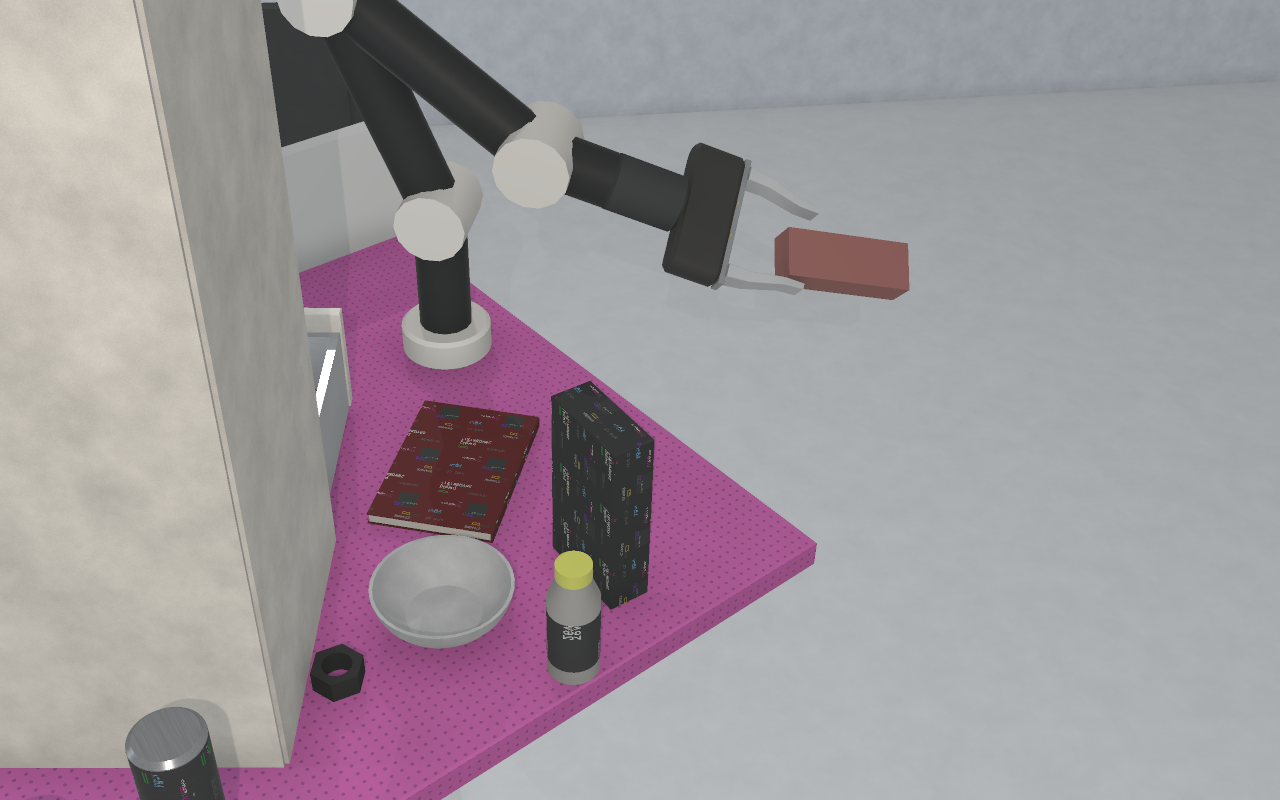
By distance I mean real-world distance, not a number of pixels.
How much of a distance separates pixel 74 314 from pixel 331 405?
1.653 feet

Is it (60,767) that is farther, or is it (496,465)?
(496,465)

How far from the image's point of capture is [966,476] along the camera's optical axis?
9.270 feet

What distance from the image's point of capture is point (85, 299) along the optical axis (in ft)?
2.666

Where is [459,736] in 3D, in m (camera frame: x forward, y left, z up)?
(1.106, 0.142, -0.264)

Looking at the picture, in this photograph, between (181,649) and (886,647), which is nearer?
(181,649)

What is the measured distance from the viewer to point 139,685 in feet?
3.335

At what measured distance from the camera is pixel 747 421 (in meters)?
2.944

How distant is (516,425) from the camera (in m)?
1.395

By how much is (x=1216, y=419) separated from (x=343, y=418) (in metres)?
2.214

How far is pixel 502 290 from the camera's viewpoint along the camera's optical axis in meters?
3.304

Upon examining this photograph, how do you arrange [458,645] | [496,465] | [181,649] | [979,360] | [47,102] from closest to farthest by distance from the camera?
[47,102] < [181,649] < [458,645] < [496,465] < [979,360]

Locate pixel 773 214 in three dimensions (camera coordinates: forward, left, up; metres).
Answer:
(3.620, -0.343, 0.476)

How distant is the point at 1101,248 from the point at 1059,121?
2.302 feet

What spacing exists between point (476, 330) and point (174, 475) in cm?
61.0

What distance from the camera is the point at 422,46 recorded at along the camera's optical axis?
1.270 metres

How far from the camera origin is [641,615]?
47.80 inches

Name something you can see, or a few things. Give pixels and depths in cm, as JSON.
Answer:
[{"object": "bottle", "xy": [573, 620], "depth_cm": 110.4}, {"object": "box", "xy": [602, 490], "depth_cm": 115.0}]
